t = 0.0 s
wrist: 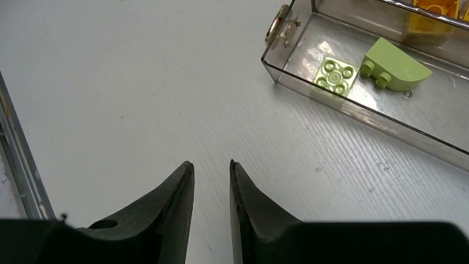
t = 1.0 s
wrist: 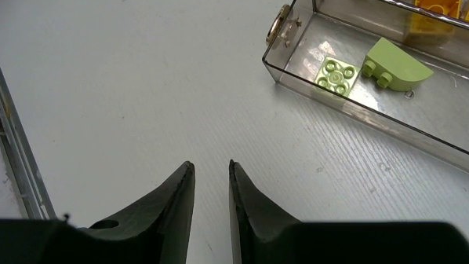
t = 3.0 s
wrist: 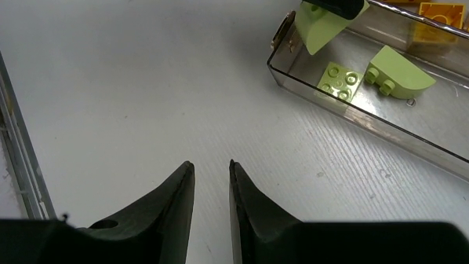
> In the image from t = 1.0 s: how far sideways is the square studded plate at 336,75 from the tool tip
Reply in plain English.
The side-to-side move that centers the gripper on the square studded plate at 336,75 is 0.10 metres right.
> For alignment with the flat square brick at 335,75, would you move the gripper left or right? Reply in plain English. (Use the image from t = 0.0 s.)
Relative to my fingers, the flat square brick at 335,75 is on my right.
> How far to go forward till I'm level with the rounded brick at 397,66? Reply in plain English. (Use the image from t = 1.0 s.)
Only counting the approach direction, the rounded brick at 397,66 is forward of the fingertip plane by 0.11 metres.
